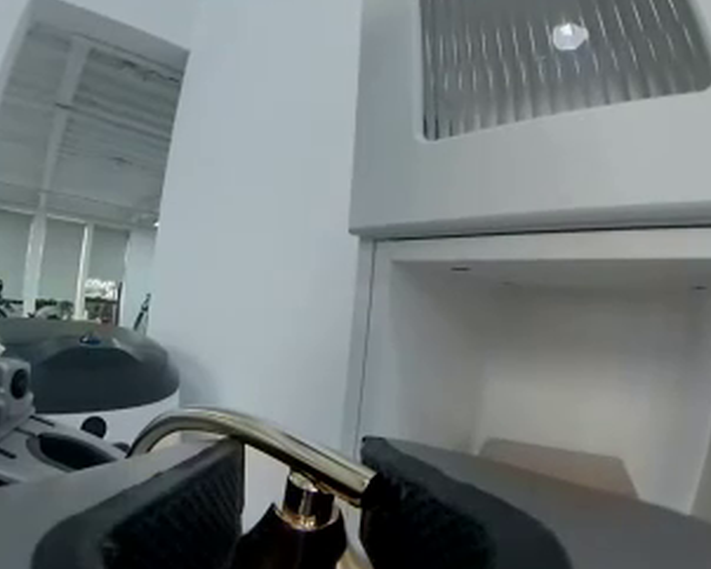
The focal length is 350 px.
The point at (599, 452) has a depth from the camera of 0.342 m.
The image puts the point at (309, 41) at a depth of 0.783 m.
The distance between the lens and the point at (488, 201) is 0.202 m.
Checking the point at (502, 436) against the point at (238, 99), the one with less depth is the point at (502, 436).
